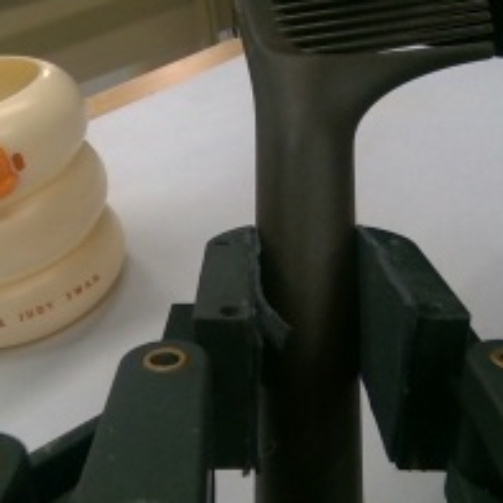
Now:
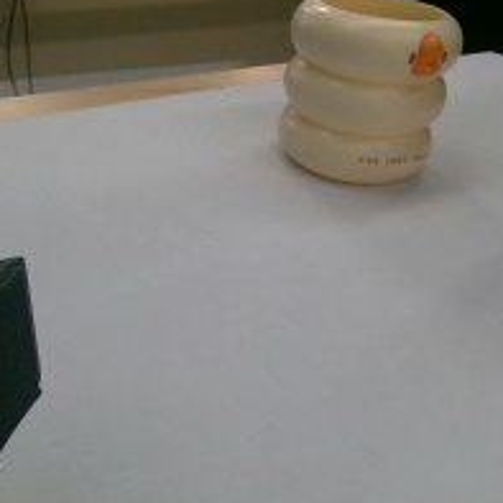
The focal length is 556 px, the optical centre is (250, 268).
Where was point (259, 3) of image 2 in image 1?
[120, 3]
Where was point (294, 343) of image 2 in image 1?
out of view
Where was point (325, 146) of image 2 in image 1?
out of view
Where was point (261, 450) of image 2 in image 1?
out of view
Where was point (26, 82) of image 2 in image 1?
out of view
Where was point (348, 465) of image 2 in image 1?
out of view
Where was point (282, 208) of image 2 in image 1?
out of view
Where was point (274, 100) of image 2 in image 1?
out of view
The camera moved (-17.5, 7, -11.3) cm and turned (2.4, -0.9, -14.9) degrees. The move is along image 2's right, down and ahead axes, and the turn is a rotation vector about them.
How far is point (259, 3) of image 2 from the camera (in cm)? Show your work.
Same point in image 1: (120, 3)
Lens distortion: small
Without the rotation = (120, 3) rotated by (-2.4, 0.9, 14.9) degrees = (199, 9)
Disparity in x = 199 - 259 = -60 px
Pixels from centre = 199 - 250 = -51 px
Depth = (focal length * move right - pixels from centre * move ahead) / disparity = (556 * (-17.5) - (-51) * (-11.3)) / (-60) = (-9730 - 576.3) / (-60) = -10306.3 / (-60) = 171.8 cm
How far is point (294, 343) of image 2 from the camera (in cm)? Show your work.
Same point in image 1: out of view, so can't triangulate
Depth ~ 23.1 cm
